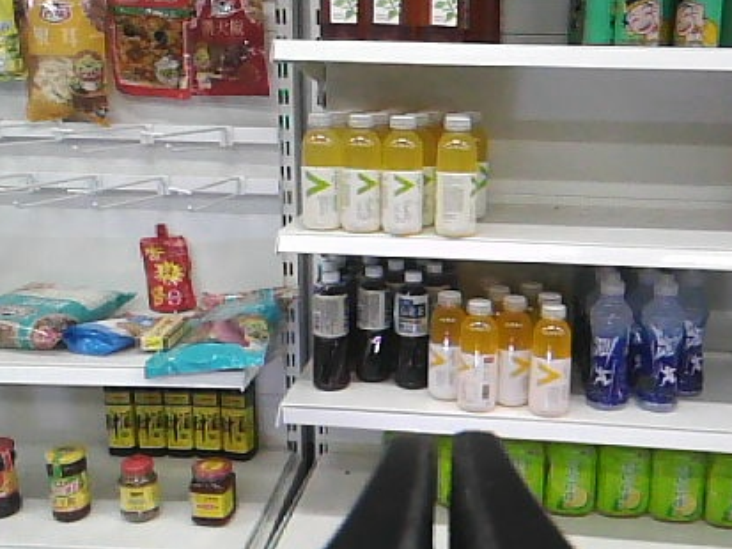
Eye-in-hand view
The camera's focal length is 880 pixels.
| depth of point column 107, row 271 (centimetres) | 179.9 |
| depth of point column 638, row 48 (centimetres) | 121.3 |
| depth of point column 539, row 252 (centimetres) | 134.5 |
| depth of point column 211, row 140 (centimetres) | 167.7 |
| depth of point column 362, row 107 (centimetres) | 159.3 |
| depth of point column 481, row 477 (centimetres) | 10.1 |
